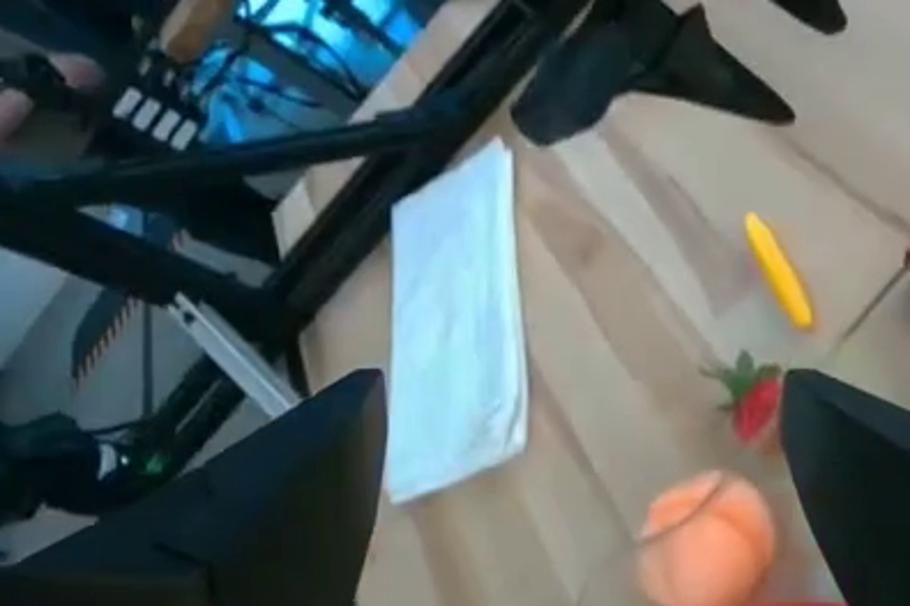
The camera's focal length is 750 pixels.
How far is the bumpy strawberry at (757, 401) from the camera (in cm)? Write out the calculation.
Physical span ≈ 3.0 cm
Edge pixels: (738, 362), (769, 424)
Apparent span = √((769 − 738)² + (424 − 362)²) = 69 px
Depth = focal length × physical span / apparent span = 750 × 3.0 / 69 = 32.6 cm
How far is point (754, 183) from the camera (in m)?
0.39
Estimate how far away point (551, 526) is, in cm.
39.2
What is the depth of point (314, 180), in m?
0.75
